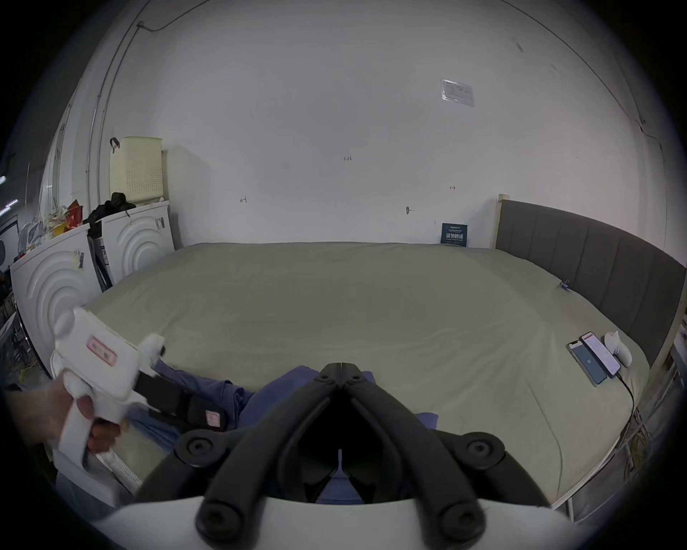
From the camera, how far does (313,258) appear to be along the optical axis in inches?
32.13

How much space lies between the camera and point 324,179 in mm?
1037

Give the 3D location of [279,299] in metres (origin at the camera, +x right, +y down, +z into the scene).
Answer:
(-0.164, 0.062, 0.503)

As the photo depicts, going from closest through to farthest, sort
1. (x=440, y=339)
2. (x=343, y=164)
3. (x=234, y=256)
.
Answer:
(x=440, y=339) → (x=234, y=256) → (x=343, y=164)

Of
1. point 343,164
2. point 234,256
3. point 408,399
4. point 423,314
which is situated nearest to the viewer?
point 408,399

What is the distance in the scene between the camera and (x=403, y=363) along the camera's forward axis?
31.3 cm

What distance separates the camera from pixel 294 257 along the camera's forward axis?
83.9 cm

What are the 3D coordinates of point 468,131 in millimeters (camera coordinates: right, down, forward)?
(736, -848, 855)

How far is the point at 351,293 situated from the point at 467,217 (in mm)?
979

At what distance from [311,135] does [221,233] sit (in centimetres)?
83.9

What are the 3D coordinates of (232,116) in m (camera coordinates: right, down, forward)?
(-0.691, -0.984, 0.875)

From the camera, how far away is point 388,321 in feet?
1.376

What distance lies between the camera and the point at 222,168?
101.4 cm

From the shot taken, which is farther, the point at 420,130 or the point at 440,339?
the point at 420,130

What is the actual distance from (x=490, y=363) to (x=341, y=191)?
3.371 feet

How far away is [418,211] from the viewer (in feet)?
3.519

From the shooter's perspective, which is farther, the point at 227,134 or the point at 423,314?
the point at 227,134

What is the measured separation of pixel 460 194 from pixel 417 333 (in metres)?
1.019

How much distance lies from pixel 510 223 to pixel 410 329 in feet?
3.247

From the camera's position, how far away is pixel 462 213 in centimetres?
105.2

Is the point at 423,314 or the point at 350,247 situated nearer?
the point at 423,314

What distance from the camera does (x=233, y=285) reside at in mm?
575

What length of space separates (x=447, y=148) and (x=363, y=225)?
685 millimetres
